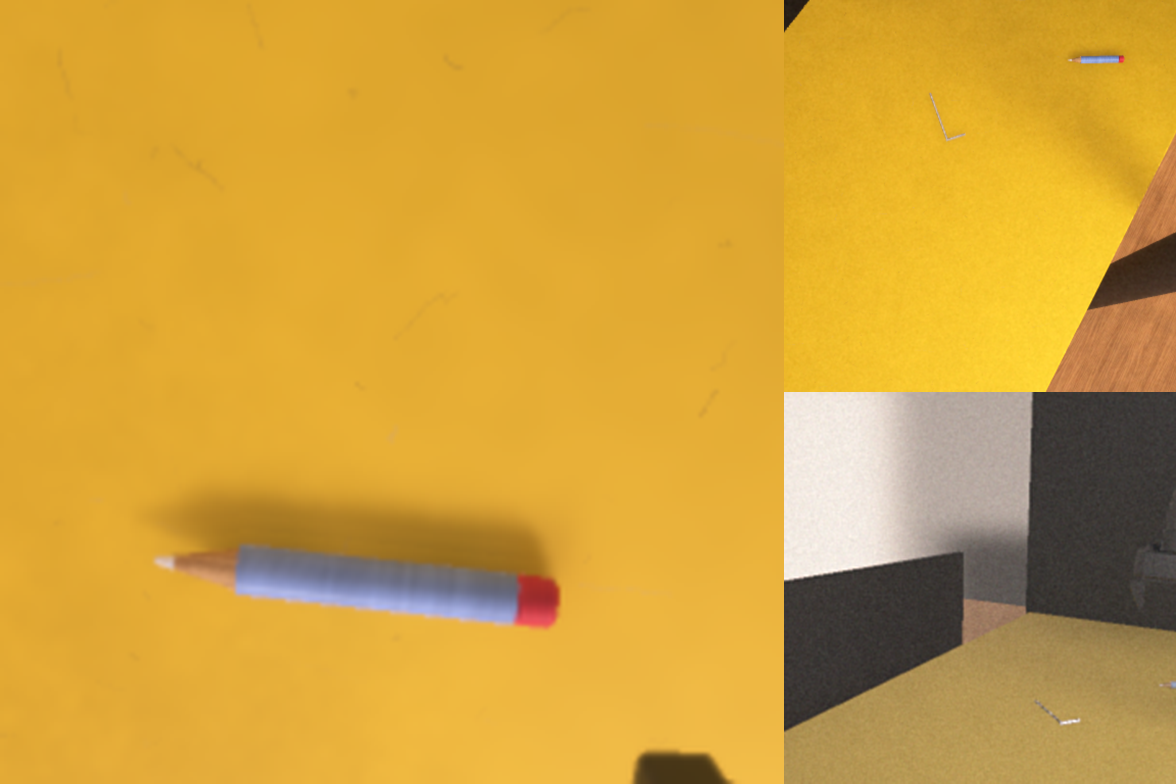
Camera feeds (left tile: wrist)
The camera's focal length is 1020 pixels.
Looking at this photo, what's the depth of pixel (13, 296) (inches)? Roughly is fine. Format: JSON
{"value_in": 8}
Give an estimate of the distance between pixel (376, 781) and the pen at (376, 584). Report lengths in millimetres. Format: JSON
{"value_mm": 62}
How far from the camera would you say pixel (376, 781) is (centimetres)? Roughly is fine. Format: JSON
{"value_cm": 24}
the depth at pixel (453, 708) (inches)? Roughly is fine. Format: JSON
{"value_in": 9}
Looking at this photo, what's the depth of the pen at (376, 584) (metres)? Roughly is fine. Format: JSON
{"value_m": 0.21}
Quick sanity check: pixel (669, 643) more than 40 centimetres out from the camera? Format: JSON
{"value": false}
